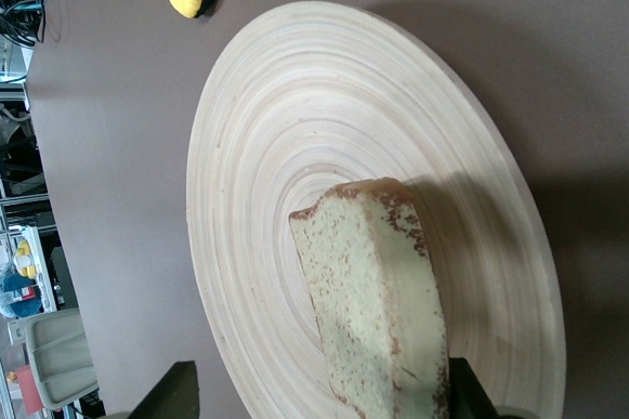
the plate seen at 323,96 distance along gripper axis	0.079 m
